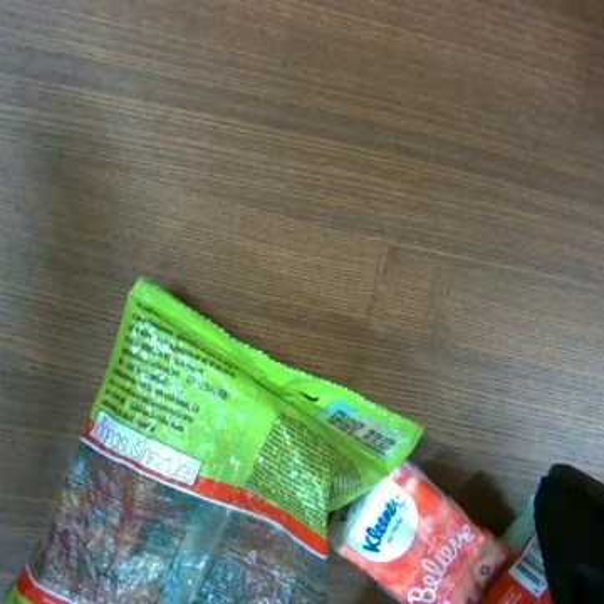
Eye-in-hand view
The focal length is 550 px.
Along the approach axis only, how far from the fingertips to the green plastic snack packet, in centimetres? A rough figure will do. -> 10
How far past the fingertips, in the pointing direction, is the white label at (138, 447), in centimetres? A rough figure will do. -> 10
Q: lateral offset of the white label at (138, 447) from the end effector's fingertips. (Unit: centimetres) A rough figure will do. Count right as positive. -> -5
Is the green plastic snack packet rightward of where the gripper currently is? Return a boolean. -> False
